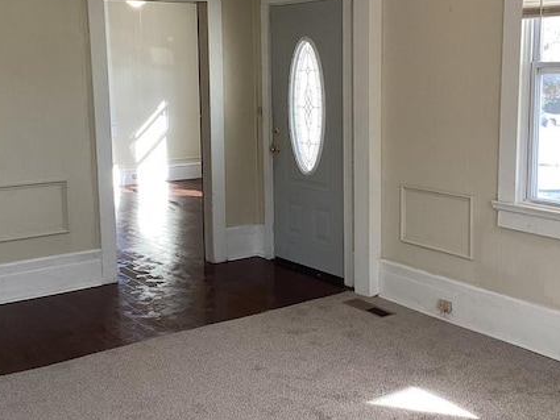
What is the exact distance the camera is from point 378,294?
16.1ft

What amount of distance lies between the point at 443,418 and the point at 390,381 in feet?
1.40

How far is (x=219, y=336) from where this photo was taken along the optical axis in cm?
426

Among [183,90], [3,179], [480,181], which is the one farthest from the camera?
[183,90]

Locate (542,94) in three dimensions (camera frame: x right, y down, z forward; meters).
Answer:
(1.39, -0.61, 3.71)

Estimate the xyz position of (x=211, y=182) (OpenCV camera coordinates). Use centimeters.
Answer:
(-55, -23, 580)

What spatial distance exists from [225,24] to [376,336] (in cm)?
283

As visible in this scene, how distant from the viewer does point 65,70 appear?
4.96m

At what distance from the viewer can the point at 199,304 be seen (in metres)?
4.85

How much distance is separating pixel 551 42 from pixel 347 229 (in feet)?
6.79

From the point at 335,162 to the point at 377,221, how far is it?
0.65 metres

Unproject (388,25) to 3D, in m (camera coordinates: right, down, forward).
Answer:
(0.70, -1.19, 4.55)

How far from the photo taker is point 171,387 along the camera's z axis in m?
3.60

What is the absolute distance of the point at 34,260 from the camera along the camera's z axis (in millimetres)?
5063

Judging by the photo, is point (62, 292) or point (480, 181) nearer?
point (480, 181)

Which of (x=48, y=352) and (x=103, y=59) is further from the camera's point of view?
(x=103, y=59)

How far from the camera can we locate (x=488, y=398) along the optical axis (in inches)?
134

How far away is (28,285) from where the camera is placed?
5046 millimetres

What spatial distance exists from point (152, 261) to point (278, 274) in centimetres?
112

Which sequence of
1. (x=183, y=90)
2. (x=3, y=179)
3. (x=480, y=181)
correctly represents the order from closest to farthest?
(x=480, y=181) < (x=3, y=179) < (x=183, y=90)

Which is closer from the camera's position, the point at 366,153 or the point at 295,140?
the point at 366,153

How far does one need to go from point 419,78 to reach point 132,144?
599cm

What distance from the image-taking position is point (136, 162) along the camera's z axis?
31.9ft
